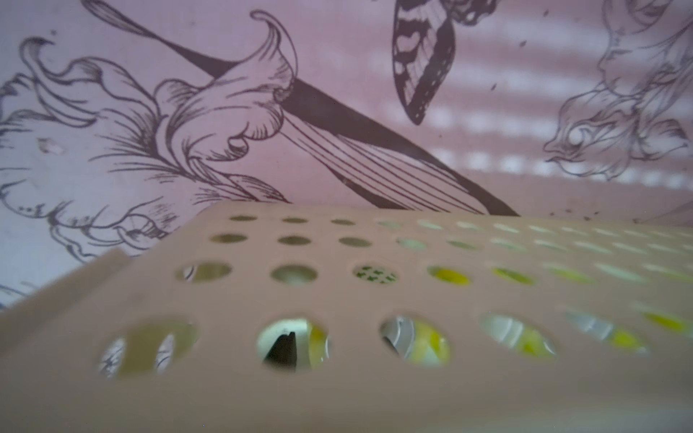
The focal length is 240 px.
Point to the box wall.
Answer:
(338,394)

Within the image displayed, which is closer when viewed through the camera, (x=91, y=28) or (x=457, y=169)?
(x=91, y=28)

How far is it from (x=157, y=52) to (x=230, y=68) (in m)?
0.021

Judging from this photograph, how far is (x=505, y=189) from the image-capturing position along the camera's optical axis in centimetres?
10.3

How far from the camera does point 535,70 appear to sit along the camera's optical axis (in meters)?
0.091

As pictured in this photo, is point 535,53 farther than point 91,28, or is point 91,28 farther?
point 535,53

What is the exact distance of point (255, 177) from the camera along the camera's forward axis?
0.087m

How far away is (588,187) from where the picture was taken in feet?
0.358

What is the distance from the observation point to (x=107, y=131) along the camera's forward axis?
76mm

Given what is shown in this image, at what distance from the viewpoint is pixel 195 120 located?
0.258 ft

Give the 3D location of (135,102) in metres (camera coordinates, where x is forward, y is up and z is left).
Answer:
(0.075, 0.032, 0.061)

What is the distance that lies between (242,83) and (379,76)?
0.148 ft

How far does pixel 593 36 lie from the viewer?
90 mm

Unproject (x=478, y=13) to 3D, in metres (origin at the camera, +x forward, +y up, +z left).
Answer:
(0.082, 0.063, -0.049)

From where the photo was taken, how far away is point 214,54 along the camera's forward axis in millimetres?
75

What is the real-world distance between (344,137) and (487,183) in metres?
0.063

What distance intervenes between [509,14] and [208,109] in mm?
107
